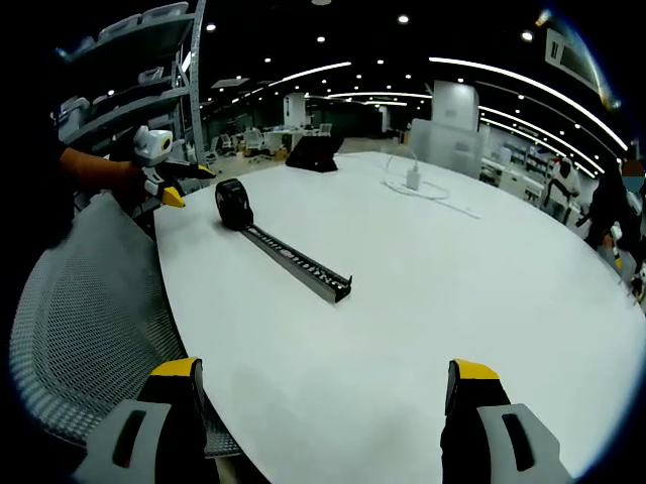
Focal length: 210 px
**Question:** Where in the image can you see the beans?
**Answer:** No beans in view, so I can't say.

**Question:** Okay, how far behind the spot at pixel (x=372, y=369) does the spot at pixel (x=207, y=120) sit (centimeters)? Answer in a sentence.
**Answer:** Relative to the spot at pixel (x=372, y=369), the spot at pixel (x=207, y=120) is further back by 416.6 cm.

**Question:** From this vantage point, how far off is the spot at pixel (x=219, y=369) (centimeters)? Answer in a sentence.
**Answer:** In this image, the depth of the spot at pixel (x=219, y=369) is roughly 15.4 cm.

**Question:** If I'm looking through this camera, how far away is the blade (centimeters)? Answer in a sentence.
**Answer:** The distance between the camera and the blade comes out to 27.2 cm.

